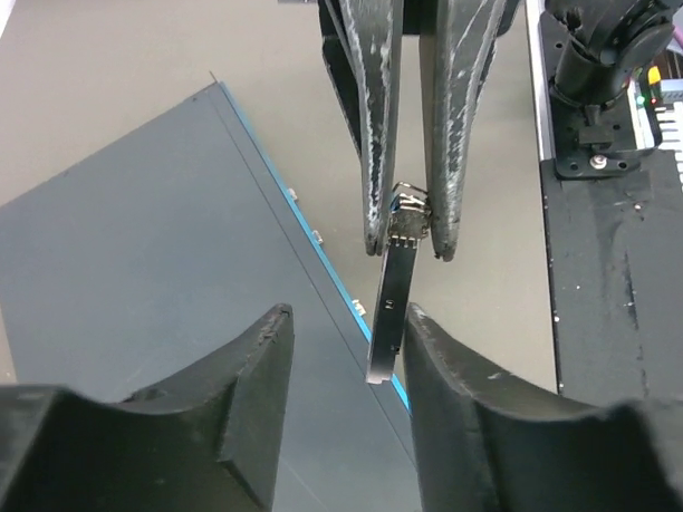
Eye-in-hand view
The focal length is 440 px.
For pixel (469, 413) versus pixel (550, 247), the deeper object is pixel (550, 247).
Checking pixel (363, 93) against pixel (162, 202), the farther from the camera turns out to be pixel (162, 202).
From the lens, pixel (677, 102) is about 40.5 centimeters away.
The estimated distance from pixel (302, 185) to pixel (482, 299) is 20.8 centimeters.
